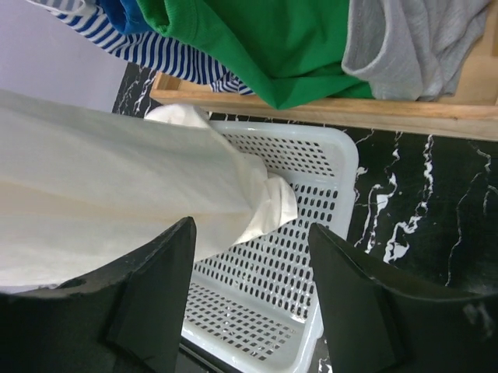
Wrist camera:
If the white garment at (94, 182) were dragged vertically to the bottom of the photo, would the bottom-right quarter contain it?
No.
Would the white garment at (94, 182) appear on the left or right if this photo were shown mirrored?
Right.
